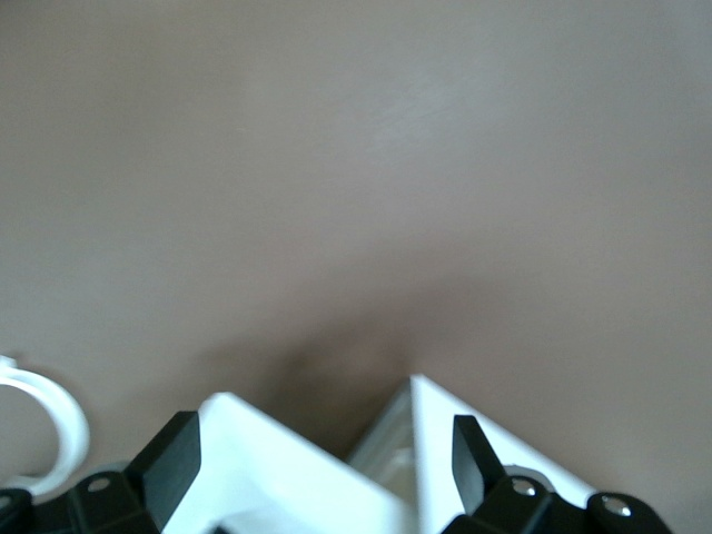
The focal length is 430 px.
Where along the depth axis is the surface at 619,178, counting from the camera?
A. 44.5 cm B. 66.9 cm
A
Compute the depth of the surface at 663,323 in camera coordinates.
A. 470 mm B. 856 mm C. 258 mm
A
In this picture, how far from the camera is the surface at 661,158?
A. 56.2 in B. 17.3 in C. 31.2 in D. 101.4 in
B
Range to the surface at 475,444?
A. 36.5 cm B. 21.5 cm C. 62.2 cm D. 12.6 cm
D
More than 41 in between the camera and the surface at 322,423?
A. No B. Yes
A
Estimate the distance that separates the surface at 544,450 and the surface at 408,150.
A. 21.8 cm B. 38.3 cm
B
